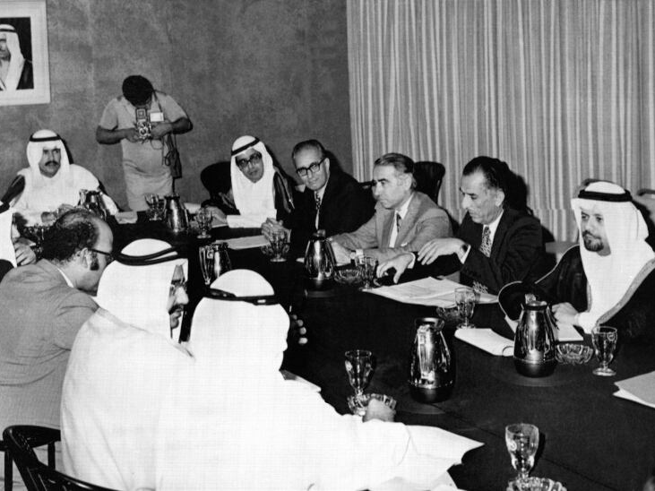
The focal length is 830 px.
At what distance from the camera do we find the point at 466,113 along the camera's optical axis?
701cm

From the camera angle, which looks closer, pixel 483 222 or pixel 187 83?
pixel 483 222

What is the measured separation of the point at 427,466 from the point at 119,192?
5934mm

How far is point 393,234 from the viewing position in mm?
4567

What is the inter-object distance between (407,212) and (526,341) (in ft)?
6.72

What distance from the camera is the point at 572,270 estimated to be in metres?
3.55

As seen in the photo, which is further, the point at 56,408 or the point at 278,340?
the point at 56,408

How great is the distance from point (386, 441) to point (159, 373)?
0.64 m

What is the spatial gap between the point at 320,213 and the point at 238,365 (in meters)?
3.18

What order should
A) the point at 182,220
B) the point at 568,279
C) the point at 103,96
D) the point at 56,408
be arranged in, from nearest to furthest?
the point at 56,408
the point at 568,279
the point at 182,220
the point at 103,96

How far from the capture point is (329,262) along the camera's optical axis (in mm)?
3645

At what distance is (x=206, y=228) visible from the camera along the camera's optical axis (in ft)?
16.0

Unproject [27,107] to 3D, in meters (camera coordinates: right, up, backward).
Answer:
(-2.52, 1.16, -6.95)

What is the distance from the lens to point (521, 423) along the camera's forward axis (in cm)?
217

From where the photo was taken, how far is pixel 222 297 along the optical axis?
2.05 meters

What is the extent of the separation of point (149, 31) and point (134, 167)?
1244 mm

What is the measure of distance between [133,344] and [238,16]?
19.9 ft

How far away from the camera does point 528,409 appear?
7.45ft

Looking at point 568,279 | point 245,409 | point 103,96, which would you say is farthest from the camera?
point 103,96

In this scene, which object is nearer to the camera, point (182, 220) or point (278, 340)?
point (278, 340)

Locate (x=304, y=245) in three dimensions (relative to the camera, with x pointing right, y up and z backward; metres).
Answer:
(-0.13, 0.00, -4.64)

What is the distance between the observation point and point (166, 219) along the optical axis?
203 inches

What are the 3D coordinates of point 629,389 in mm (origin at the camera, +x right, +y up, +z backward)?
(855, -407, -2331)
